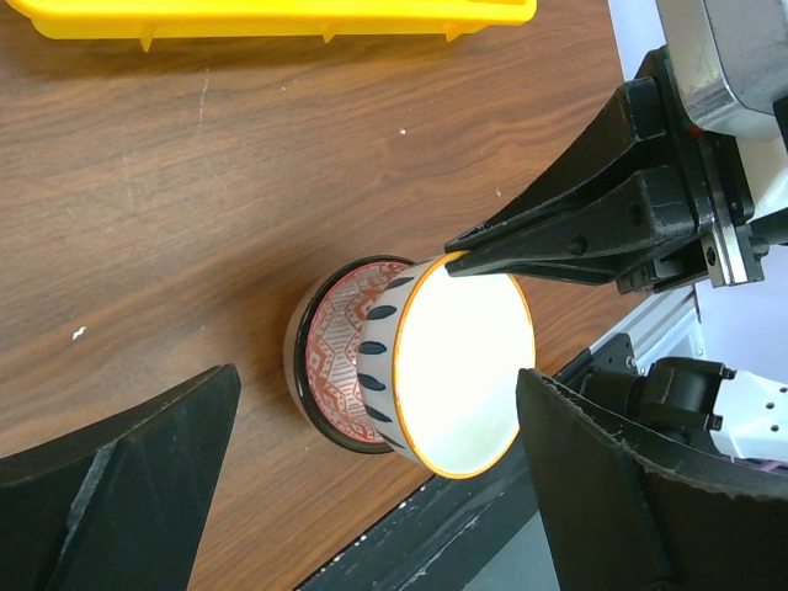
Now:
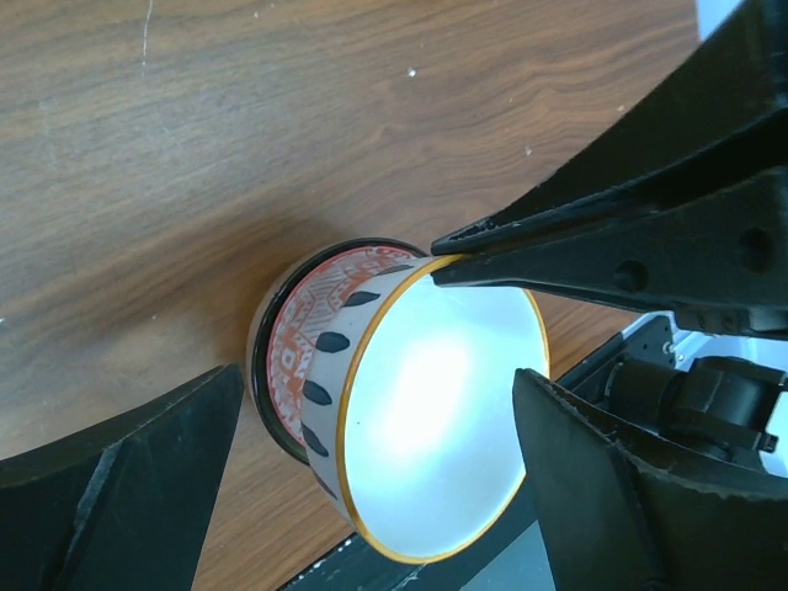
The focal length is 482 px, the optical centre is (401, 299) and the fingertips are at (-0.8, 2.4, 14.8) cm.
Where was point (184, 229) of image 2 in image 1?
[227, 255]
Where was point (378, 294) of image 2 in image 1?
[408, 279]
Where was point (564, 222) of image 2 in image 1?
[536, 218]
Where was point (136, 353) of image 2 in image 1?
[188, 358]
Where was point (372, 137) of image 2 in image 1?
[373, 181]
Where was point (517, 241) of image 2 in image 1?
[505, 236]
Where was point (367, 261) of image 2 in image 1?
[378, 277]
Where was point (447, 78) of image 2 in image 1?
[430, 135]
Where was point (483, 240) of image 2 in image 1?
[482, 237]
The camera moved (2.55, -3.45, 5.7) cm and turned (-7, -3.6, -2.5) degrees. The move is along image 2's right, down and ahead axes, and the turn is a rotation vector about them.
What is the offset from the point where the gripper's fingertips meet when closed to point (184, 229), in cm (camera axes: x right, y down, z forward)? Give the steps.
Match in image 1: (227, 255)
Lens distortion: small
Without the rotation = (227, 255) rotated by (7, 3.6, 2.5) degrees = (261, 189)
Shift in x = 261 - 184 = 77 px
Pixels from centre = 261 - 401 = -140 px
Depth = (focal length * move right - pixels from centre * move ahead) / shift = (482 * 2.55 - (-140) * 5.7) / 77 = (1229.1 - (-798)) / 77 = 2027.1 / 77 = 26.3 cm
Right of the camera = (x - centre x) * depth / focal length = (184 - 401) * 26.3 / 482 = -11.8 cm
Down from the camera = (y - centre y) * depth / focal length = (229 - 299) * 26.3 / 482 = -3.8 cm
From the fingertips = (right, down, depth) - fingertips = (-11.8, -3.8, 26.3) - (-0.8, 2.4, 14.8) = (-11.0, -6.2, 11.5) cm
Would closing now pinch that exact spot? no
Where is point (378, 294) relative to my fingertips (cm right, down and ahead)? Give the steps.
Match in image 1: (408, 279)
Lens distortion: small
Without the rotation = (408, 279) rotated by (7, 3.6, 2.5) degrees = (441, 220)
Shift in y = 220 - 294 = -74 px
Pixels from centre = 220 - 299 = -79 px
Depth = (focal length * move down - pixels from centre * move ahead) / shift = (482 * (-3.45) - (-79) * 5.7) / (-74) = (-1662.9 - (-450.3)) / (-74) = -1212.6 / (-74) = 16.4 cm
Right of the camera = (x - centre x) * depth / focal length = (378 - 401) * 16.4 / 482 = -0.8 cm
Down from the camera = (y - centre y) * depth / focal length = (294 - 299) * 16.4 / 482 = -0.2 cm
From the fingertips = (right, down, depth) - fingertips = (-0.8, -0.2, 16.4) - (-0.8, 2.4, 14.8) = (0.0, -2.6, 1.6) cm
Would closing now pinch that exact spot? no
